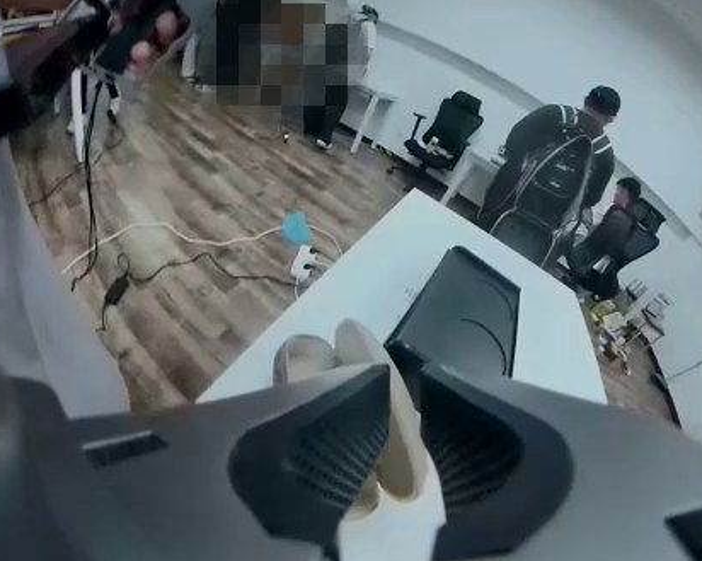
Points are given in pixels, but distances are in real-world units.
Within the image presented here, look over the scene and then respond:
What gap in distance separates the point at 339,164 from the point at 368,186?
1.101ft

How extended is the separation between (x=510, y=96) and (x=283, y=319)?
265.5cm

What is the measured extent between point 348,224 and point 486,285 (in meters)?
1.29

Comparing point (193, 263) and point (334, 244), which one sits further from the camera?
point (334, 244)

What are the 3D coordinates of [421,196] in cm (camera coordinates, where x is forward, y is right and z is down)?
(60.0, 17.4, -20.7)

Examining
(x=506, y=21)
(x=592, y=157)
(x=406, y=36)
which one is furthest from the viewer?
(x=406, y=36)

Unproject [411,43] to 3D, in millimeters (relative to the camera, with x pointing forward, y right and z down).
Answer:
(1806, 509, -2278)

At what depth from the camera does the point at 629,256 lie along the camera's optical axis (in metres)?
1.17

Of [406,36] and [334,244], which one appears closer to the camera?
[334,244]

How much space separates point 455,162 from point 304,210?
157.2cm

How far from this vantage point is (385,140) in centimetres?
251.1

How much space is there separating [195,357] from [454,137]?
2.47 meters

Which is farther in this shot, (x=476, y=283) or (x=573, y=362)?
(x=573, y=362)

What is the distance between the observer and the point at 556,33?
1.09 meters

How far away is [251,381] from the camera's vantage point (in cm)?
22.5

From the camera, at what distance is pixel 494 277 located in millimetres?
341

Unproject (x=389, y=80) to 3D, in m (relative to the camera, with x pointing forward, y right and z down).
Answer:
(2.133, 0.333, -2.031)

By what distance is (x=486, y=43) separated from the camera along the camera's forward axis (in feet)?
4.81

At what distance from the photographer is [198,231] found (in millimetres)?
1103

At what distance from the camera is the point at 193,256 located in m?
1.02

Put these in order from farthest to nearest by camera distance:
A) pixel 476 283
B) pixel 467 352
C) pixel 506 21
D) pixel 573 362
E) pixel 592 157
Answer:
pixel 506 21 → pixel 592 157 → pixel 573 362 → pixel 476 283 → pixel 467 352

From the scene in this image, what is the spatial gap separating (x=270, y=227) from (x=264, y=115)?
166.9 cm

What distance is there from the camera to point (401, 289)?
0.36m
